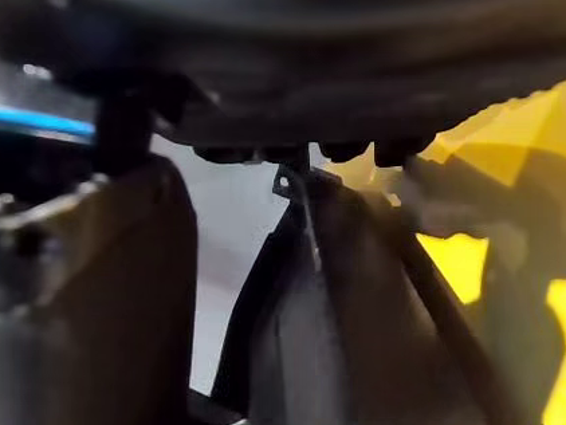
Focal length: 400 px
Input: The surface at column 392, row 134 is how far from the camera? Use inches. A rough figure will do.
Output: Depth: 3 inches.
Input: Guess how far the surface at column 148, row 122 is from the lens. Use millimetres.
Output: The camera is 63 millimetres from the surface at column 148, row 122.
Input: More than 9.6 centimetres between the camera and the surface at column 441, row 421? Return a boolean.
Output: False
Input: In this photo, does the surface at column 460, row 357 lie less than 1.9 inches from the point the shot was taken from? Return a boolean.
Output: False
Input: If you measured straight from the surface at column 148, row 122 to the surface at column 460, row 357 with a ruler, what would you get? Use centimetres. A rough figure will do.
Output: Estimated: 9 centimetres.
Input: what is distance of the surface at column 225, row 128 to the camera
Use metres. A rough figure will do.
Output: Its depth is about 0.08 metres.
